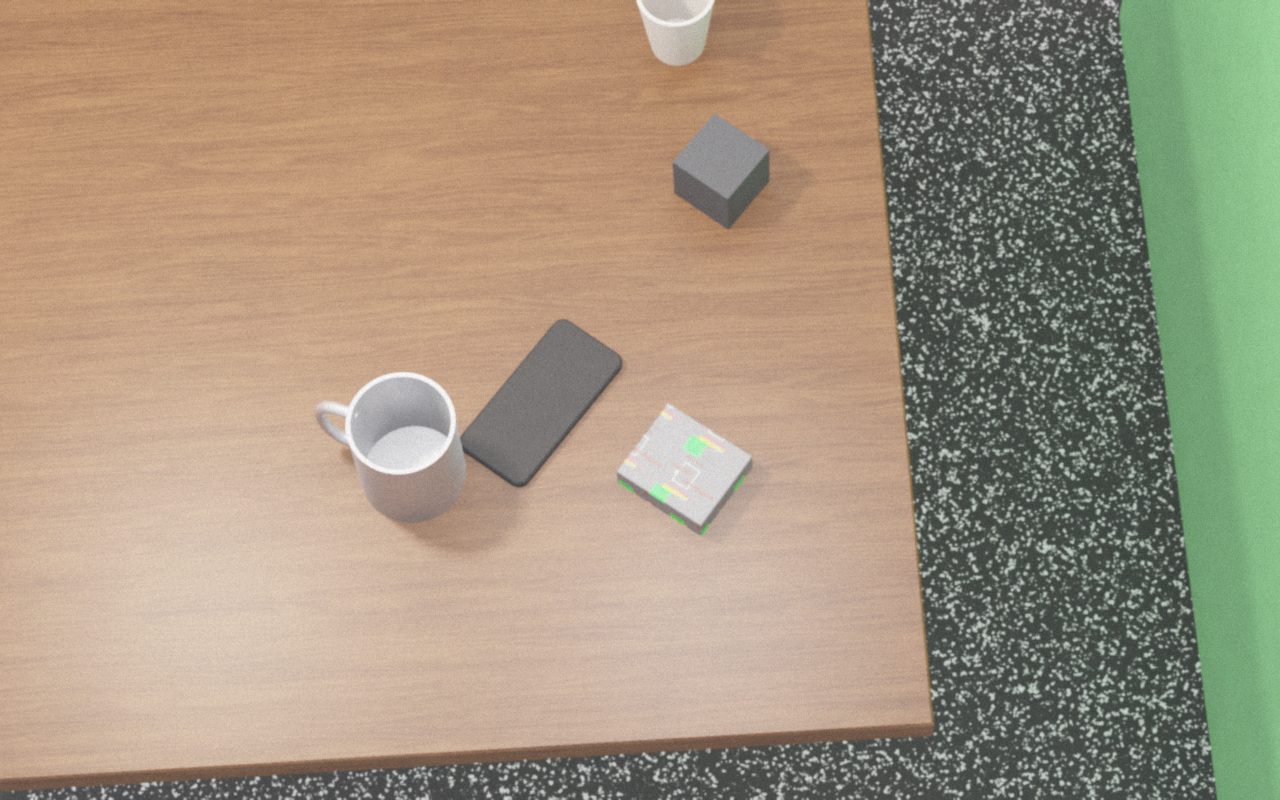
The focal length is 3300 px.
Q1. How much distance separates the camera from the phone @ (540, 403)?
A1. 2.7 meters

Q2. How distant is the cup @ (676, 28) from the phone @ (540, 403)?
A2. 0.3 meters

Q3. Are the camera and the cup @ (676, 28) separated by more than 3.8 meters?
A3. no

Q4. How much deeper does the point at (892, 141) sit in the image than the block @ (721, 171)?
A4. 0.9 meters

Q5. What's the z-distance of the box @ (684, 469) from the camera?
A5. 2.7 meters

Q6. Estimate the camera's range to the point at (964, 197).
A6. 3.6 meters

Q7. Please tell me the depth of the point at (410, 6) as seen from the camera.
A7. 2.9 meters

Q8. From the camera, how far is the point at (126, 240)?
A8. 2.8 meters

